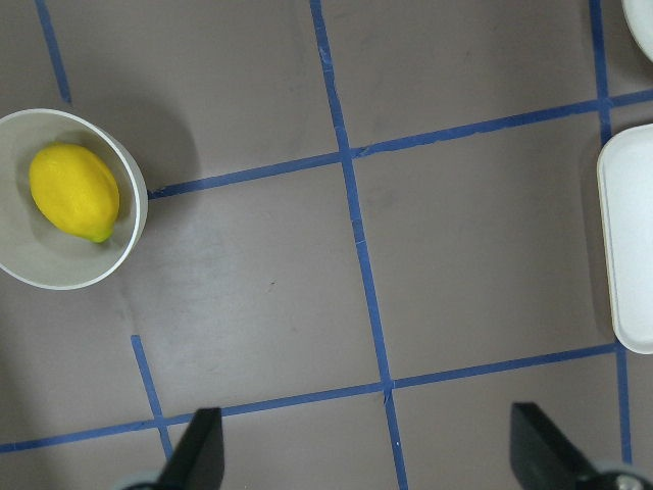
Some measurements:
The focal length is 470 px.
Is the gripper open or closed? It is open.
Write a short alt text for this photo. A robot gripper above a blue-gridded surface with a yellow lemon in a white bowl and white dishes at the right edge.
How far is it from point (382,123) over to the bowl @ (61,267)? 31.9 centimeters
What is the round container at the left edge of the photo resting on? It is resting on a grey-brown surface marked with blue lines.
